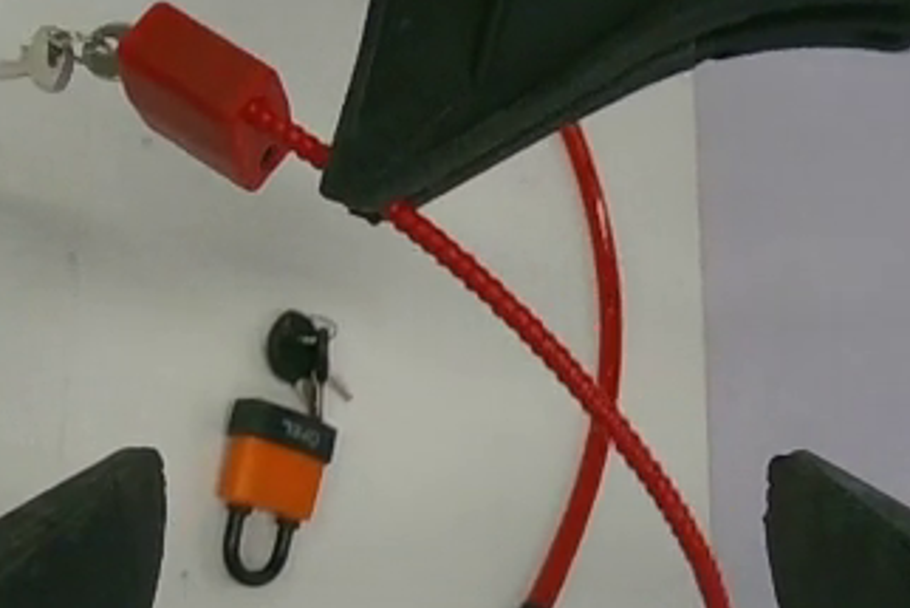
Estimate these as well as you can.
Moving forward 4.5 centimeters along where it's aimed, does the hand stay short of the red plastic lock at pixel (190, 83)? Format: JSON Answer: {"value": true}
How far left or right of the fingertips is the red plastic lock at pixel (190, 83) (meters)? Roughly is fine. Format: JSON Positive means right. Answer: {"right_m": -0.05}
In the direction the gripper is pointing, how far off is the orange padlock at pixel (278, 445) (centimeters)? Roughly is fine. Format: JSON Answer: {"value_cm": 17}
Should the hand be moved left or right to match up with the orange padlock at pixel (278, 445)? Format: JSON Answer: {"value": "left"}
